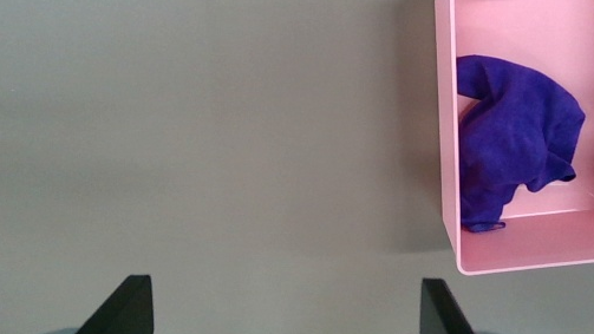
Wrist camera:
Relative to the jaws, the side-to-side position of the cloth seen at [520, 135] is 24.7 cm right.
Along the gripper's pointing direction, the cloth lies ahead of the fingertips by 37.1 cm.
